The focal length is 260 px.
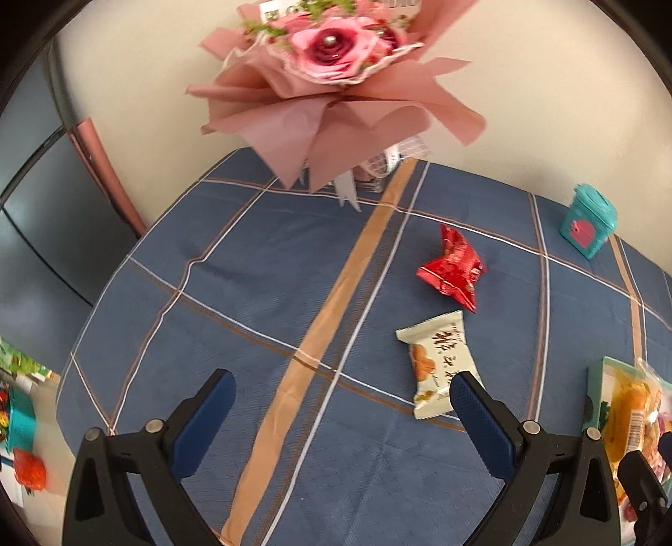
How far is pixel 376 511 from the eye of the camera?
0.156m

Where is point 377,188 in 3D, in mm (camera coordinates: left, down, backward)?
(-56, -159, -360)

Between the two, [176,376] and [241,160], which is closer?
[176,376]

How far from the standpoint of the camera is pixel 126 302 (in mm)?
303

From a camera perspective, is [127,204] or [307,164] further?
[127,204]

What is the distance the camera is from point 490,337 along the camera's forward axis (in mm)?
226

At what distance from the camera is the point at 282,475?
0.179 meters

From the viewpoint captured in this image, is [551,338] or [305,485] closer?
[305,485]

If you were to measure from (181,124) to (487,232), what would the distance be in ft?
2.652

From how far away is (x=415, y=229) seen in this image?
307 millimetres

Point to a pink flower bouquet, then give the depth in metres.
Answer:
(332, 80), 0.163 metres

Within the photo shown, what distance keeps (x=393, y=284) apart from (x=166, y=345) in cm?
27.7

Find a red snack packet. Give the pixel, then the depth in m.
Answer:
(454, 269), 0.224 m

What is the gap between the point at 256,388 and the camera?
0.224 m

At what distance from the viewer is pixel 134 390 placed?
0.748 feet

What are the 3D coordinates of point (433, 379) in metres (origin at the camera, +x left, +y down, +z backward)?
(-0.077, 0.069, -0.197)

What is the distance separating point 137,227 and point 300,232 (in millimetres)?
1281

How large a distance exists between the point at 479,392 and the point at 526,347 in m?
0.189

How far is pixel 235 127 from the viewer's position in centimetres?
19.2

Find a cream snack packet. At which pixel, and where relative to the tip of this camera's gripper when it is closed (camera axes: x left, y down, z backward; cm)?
[439,370], offset (-8.4, 2.8, -7.0)
